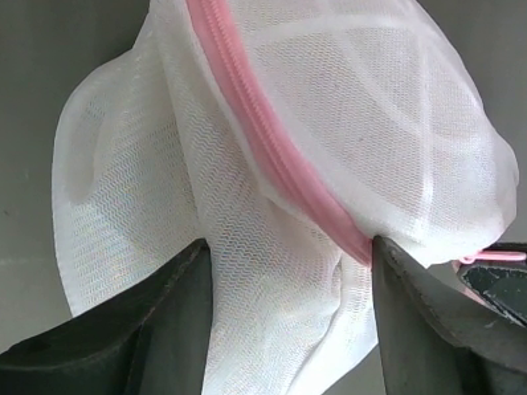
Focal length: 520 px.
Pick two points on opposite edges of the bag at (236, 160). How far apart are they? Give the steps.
Actual size: about 15.2 cm
Edges: (72, 308), (414, 1)
Size in the image = sqrt((414 - 72)^2 + (308 - 1)^2) = 460 px
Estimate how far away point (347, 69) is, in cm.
14.4
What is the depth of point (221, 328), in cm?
14.8
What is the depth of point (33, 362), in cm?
6.4
